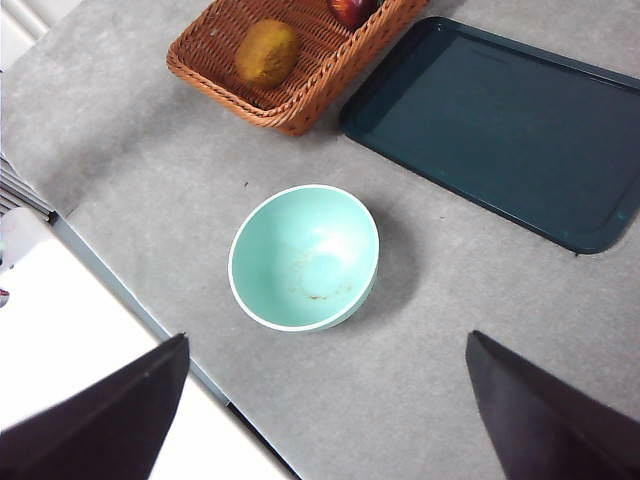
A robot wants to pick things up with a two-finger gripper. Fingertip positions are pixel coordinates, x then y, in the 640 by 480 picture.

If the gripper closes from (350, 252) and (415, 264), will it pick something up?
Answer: Yes

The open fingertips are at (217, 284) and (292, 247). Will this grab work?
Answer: Yes

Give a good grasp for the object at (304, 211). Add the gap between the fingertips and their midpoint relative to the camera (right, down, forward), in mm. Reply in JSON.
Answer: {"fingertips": [[325, 177], [327, 243]], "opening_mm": 65, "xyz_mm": [-1, -25, 384]}

